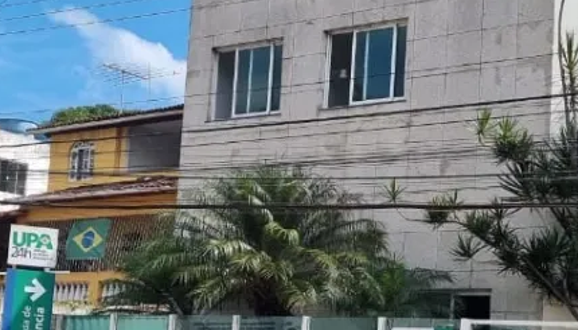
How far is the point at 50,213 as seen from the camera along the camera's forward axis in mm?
28163

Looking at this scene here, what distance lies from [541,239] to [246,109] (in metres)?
7.32

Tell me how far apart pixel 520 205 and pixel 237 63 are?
8287 mm

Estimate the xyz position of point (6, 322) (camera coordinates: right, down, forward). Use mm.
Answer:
(-4368, 2427, 18648)

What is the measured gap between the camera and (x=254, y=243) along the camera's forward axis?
729 inches

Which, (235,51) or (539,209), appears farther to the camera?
(235,51)

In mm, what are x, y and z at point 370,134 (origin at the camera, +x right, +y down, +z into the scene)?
(1351, -509, 20205)

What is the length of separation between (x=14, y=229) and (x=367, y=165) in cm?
579

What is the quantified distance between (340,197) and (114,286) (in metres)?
4.22

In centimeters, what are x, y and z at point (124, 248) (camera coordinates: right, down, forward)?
(-348, 176, 2560)

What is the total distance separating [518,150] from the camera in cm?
1676

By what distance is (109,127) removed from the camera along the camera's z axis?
2949 cm

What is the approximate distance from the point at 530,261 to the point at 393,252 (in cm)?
313

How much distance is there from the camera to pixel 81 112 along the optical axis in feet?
146

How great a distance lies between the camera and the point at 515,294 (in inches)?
696

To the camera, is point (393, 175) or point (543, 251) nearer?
point (543, 251)

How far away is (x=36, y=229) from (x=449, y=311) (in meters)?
6.44

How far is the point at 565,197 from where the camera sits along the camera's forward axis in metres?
16.5

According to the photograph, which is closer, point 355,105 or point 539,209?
point 539,209

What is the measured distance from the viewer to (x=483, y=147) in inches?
725

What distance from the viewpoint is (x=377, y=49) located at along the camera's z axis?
20.8m
